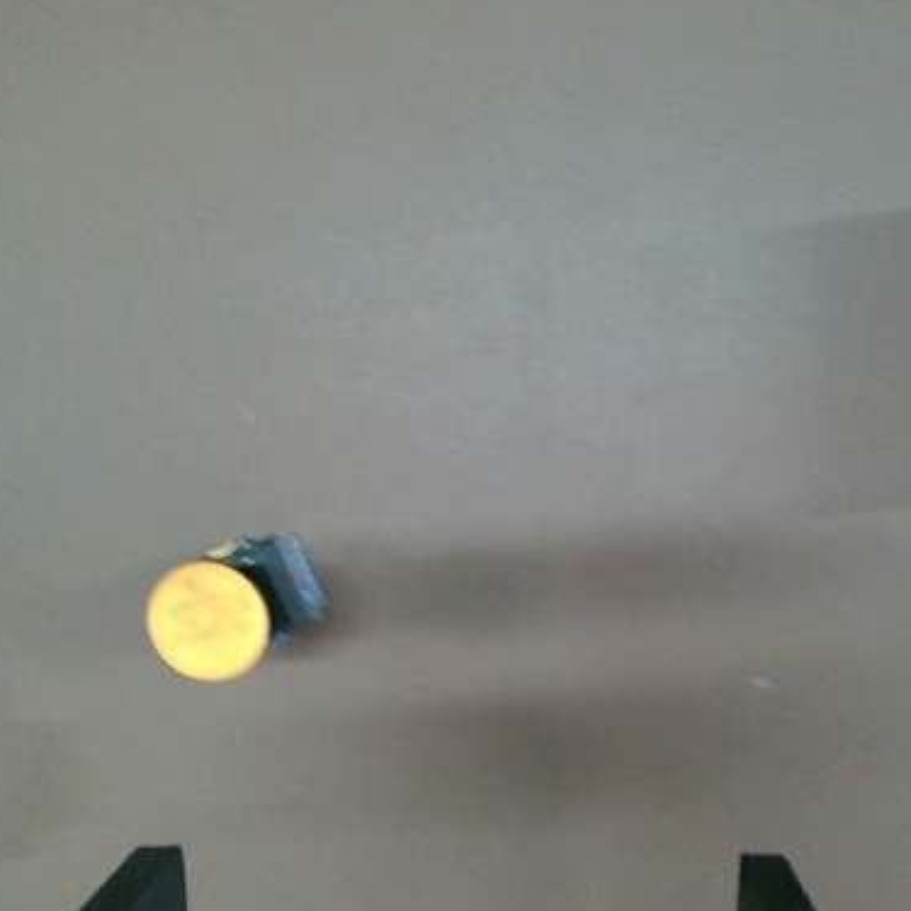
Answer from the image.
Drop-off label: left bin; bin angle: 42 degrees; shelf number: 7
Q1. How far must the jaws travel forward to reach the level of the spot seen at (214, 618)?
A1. approx. 0.143 metres

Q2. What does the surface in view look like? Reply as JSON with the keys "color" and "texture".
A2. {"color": "grey", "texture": "mostly smooth and plain"}

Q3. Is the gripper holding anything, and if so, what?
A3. No, it's holding nothing.

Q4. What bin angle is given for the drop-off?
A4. 42 degrees

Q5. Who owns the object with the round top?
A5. Can't tell from the photo.

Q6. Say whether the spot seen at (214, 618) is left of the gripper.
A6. yep

